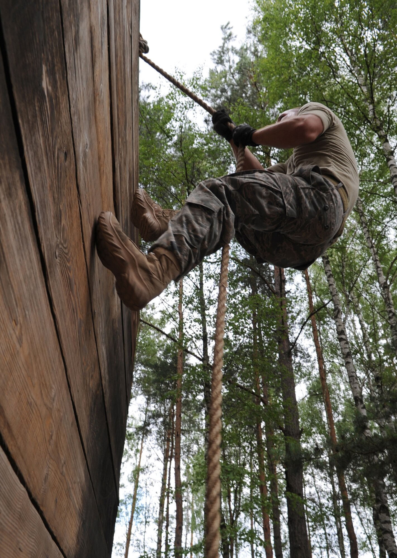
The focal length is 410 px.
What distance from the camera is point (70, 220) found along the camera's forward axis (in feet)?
3.40

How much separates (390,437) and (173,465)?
21.9 meters

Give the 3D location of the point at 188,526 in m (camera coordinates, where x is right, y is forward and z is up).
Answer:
(-0.77, 32.34, -19.29)

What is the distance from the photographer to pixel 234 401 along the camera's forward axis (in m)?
9.06

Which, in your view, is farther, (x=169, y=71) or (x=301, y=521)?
(x=169, y=71)

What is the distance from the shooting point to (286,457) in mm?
7660

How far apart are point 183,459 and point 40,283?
20.3 m

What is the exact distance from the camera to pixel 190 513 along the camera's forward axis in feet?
129

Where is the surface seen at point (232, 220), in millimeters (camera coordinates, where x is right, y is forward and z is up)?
(160, 1972, 279)

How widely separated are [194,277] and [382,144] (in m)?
6.27

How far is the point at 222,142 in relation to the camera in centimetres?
1253

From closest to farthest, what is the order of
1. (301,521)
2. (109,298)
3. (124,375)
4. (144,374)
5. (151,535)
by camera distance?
(109,298) → (124,375) → (301,521) → (144,374) → (151,535)

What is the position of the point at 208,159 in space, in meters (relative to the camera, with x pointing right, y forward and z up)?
(0.29, 12.20, 3.52)

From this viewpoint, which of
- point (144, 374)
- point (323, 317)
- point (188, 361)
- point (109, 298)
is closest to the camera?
point (109, 298)

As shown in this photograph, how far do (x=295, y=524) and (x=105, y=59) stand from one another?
8884mm

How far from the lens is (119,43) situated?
168 cm

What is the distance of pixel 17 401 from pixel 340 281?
1385 cm

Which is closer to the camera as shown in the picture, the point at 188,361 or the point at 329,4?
the point at 329,4

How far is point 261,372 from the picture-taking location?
8805 mm

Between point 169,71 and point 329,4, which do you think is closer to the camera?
point 329,4

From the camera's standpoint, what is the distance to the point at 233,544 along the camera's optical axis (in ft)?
30.2

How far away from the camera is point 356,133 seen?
10578 millimetres

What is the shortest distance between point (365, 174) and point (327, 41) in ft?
12.6
